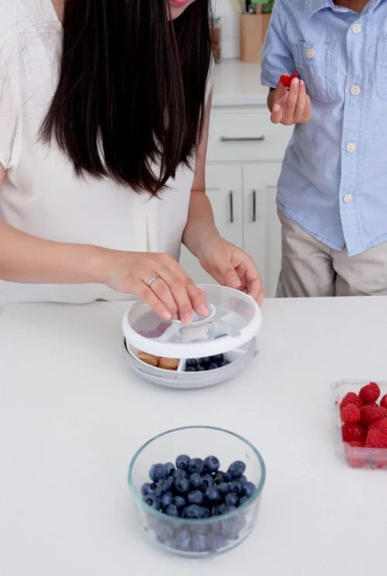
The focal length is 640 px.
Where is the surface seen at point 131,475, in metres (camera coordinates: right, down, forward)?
(-0.06, 0.19, 0.64)

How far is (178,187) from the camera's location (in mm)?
1219

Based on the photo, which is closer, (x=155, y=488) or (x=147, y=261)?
(x=155, y=488)

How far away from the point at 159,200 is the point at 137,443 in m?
0.56

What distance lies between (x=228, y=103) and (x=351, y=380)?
1.39 meters

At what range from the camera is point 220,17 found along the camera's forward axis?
246 centimetres

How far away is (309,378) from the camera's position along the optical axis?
0.86 meters

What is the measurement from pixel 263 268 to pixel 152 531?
1.77 metres

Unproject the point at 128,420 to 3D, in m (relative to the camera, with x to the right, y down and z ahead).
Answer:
(-0.08, 0.16, 0.79)

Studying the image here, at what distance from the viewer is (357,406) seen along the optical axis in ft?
2.48

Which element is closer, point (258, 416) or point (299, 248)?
point (258, 416)

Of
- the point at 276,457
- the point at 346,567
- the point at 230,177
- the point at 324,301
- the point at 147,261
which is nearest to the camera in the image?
the point at 346,567

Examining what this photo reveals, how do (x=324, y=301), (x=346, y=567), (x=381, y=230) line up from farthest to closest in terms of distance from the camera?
(x=381, y=230) > (x=324, y=301) > (x=346, y=567)

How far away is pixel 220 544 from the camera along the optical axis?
0.59 meters

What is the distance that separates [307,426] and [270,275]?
159 centimetres

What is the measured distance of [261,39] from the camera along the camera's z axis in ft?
7.82

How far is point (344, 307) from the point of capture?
104 cm

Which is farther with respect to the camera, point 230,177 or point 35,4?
point 230,177

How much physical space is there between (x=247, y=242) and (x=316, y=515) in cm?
169

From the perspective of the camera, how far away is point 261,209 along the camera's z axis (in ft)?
7.28

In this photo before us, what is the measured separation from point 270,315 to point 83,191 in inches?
15.2

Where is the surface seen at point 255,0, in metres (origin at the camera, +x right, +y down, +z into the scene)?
(0.22, -1.02, 2.28)

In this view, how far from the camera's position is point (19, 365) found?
909 millimetres
